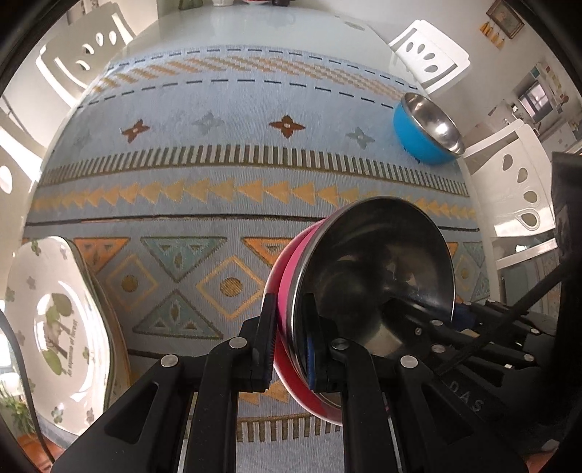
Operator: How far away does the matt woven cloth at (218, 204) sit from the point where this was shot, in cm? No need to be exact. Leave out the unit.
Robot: 21
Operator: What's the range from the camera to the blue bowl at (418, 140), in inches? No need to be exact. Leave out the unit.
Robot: 9
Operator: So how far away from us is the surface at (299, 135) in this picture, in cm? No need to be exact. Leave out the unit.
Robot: 25
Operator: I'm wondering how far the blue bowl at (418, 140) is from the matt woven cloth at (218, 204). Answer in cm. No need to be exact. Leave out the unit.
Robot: 25
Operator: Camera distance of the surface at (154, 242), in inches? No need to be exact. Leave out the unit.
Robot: 7
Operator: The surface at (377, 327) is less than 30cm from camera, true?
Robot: Yes.
